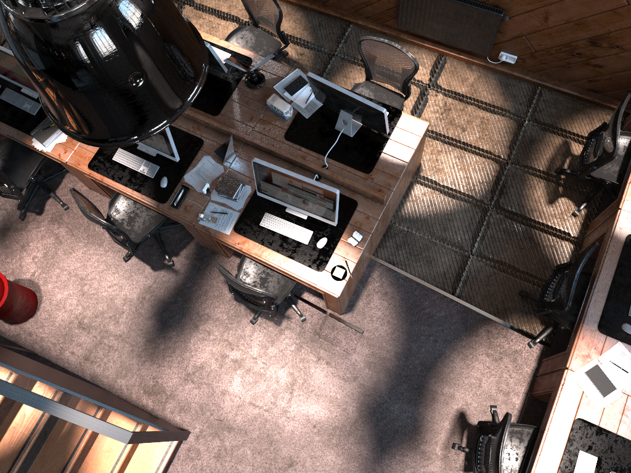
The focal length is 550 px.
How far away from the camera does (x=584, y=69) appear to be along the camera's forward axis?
17.1 feet

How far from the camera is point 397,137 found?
186 inches

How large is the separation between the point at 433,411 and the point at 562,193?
2.40 metres

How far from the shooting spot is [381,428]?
4.63 meters

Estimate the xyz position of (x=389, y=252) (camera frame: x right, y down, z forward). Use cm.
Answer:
(70, 15, 515)

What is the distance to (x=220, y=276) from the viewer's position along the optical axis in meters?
5.19

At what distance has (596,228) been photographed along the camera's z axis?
479 centimetres

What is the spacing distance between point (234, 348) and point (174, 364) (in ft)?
1.83

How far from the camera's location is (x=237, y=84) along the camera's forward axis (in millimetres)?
5015

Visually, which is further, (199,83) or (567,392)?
(567,392)

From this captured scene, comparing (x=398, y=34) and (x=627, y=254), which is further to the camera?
(x=398, y=34)

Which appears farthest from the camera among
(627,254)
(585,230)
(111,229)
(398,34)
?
(398,34)

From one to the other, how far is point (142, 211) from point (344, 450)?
2750mm

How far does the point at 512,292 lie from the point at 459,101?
2031mm

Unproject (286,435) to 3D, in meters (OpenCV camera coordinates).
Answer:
(-0.25, 1.70, 4.67)

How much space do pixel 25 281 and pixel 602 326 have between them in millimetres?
5124

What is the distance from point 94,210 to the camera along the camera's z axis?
4.64m

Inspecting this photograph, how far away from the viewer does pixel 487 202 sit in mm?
5237

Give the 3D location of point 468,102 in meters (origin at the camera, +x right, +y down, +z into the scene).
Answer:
(1.57, -1.38, 5.62)

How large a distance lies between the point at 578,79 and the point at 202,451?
4957mm

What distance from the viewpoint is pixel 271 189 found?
435 cm

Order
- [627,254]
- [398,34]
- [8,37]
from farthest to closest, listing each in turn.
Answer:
1. [398,34]
2. [627,254]
3. [8,37]

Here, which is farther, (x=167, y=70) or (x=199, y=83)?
(x=199, y=83)
